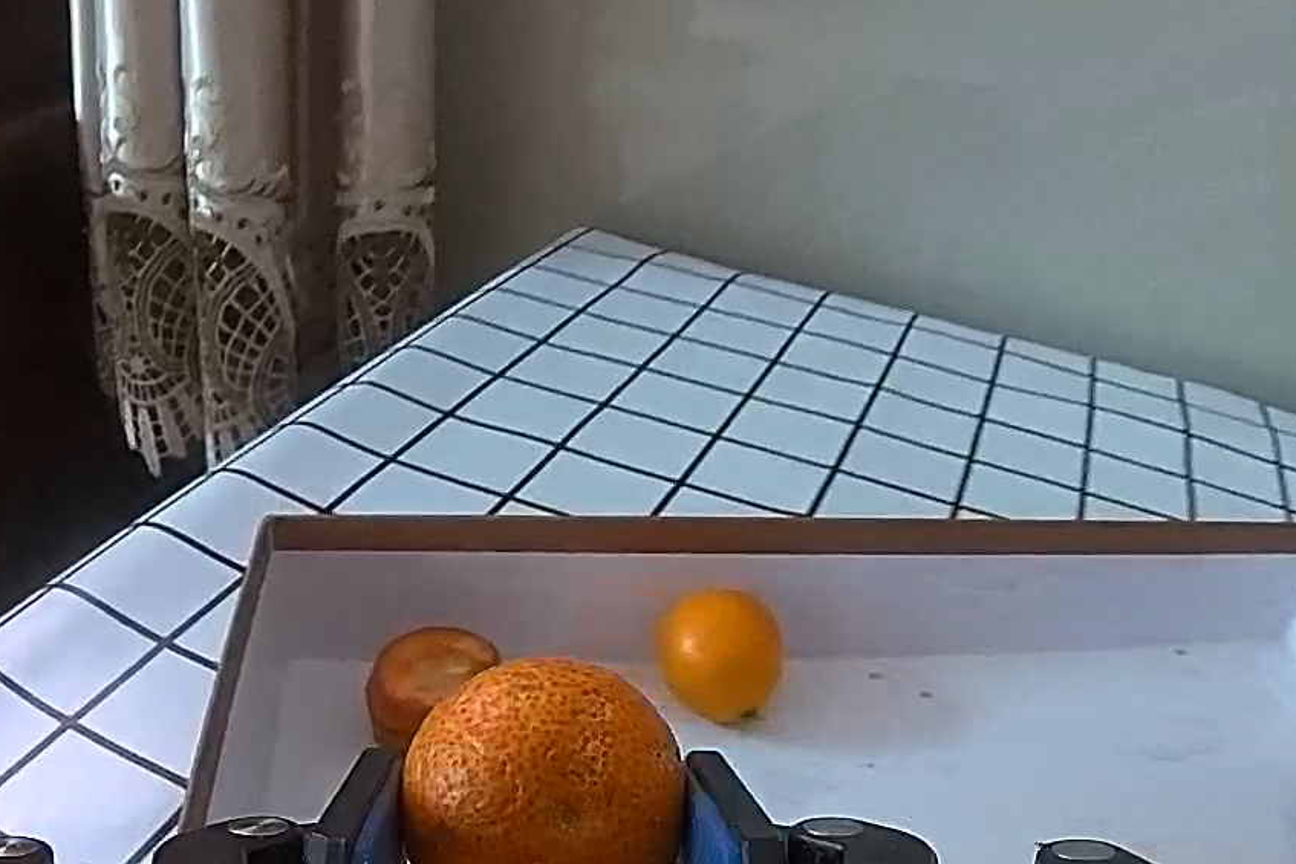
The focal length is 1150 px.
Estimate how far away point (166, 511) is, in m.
0.358
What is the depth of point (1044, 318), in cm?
53.5
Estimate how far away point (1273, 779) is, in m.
0.267
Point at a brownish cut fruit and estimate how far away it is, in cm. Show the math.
Location: (421, 664)
Opposite edges: (370, 719), (467, 630)
Apparent size = sqrt((467 - 370)^2 + (719 - 630)^2) = 132 px
Real size: about 3.2 cm
Depth = focal length * real size / apparent size = 1150 * 3.2 / 132 = 27.9 cm
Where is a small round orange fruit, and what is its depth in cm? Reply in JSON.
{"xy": [540, 788], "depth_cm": 12.8}
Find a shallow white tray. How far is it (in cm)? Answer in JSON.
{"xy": [990, 691], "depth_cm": 29.6}
